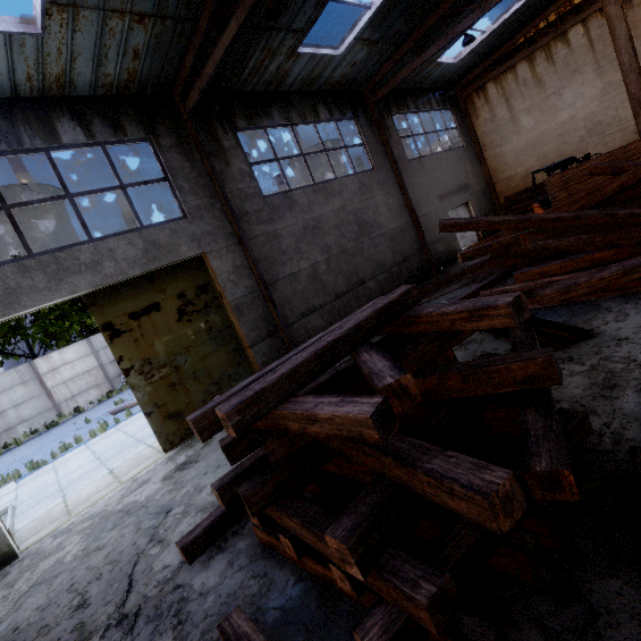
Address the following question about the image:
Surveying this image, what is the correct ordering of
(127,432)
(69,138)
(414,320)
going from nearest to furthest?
1. (414,320)
2. (69,138)
3. (127,432)

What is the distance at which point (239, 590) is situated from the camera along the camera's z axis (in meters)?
3.63

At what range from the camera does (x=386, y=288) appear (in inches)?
522

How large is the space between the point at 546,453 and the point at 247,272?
8322mm

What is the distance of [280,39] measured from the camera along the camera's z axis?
9074 mm

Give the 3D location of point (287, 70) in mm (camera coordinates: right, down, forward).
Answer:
(-981, -7379, 10485)

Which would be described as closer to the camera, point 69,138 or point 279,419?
point 279,419

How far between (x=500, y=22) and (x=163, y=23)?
549 inches

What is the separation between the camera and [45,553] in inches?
236

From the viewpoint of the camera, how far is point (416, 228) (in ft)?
48.8

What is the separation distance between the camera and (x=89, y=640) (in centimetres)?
380

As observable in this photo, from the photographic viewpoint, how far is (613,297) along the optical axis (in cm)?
643

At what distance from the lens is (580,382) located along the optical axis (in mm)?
4556

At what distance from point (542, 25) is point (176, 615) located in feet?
75.0

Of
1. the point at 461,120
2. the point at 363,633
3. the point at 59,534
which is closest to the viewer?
the point at 363,633

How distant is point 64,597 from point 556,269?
32.2ft

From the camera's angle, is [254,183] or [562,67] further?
[562,67]

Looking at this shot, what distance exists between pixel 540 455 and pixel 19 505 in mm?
11940

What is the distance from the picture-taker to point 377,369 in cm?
295

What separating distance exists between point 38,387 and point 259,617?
22.4 metres

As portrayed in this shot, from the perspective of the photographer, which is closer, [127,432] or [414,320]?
[414,320]

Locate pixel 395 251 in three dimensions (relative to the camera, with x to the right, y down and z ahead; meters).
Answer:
(2.85, -2.67, 13.89)

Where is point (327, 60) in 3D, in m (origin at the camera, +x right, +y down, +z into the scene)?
(0.20, -8.03, 10.98)
